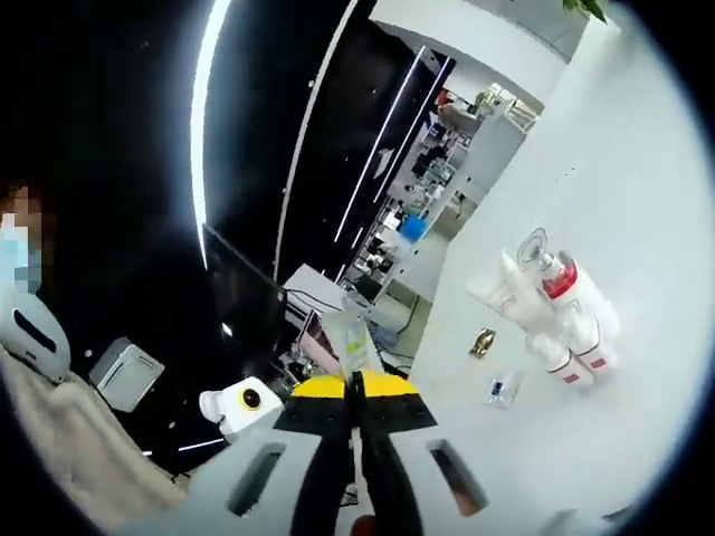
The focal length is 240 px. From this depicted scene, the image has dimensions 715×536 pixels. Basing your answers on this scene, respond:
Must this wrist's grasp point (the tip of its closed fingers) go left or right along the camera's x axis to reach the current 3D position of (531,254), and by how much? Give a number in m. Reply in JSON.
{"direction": "right", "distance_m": 0.135}

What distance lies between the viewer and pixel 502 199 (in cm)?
73.5

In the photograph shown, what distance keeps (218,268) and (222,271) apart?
0.084 ft

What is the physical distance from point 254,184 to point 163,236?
1212mm

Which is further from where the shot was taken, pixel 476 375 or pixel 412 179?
pixel 412 179

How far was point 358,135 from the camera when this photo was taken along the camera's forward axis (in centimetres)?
360.7

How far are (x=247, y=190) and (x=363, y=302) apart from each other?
245.3cm

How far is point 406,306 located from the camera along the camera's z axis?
3.66 metres

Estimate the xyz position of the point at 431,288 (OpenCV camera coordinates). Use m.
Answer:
(0.994, 0.290, 2.957)

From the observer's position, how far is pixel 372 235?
5.36m

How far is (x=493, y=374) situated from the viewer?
12.58 inches

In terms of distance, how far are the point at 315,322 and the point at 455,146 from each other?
10.491 ft

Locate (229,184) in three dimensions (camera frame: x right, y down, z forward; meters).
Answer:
(-1.329, -0.861, 2.119)

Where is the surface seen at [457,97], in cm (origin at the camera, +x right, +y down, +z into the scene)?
(214.5, -356.1, 366.6)

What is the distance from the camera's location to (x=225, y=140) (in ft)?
5.56

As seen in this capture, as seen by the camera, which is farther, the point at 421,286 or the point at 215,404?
the point at 421,286

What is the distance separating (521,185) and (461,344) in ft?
1.80

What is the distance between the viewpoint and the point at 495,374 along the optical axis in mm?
313

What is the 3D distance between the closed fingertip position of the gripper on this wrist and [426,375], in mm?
525

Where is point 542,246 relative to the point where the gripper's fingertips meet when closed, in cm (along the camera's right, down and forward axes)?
(13.7, -7.1, 1.6)

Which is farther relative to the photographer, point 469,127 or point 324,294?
point 324,294

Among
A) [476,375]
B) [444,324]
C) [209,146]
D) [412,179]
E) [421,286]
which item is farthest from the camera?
[412,179]

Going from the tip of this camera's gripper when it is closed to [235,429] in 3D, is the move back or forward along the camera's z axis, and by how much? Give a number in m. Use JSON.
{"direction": "forward", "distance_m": 0.041}

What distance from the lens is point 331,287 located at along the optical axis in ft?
14.50

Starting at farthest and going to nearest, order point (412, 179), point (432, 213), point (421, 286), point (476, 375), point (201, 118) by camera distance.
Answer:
point (412, 179) → point (421, 286) → point (432, 213) → point (201, 118) → point (476, 375)

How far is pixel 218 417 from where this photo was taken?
0.18 meters

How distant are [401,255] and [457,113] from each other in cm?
255.9
